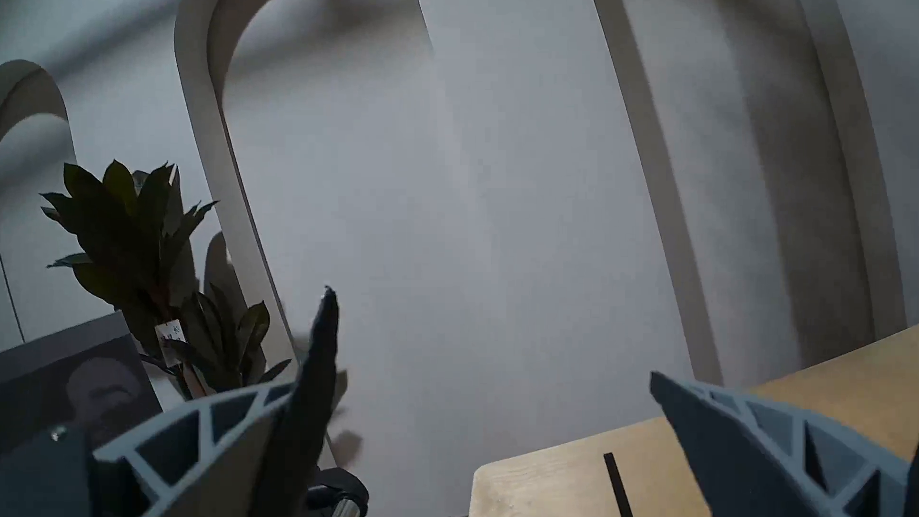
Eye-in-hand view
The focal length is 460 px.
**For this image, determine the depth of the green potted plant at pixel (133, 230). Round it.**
116 centimetres.

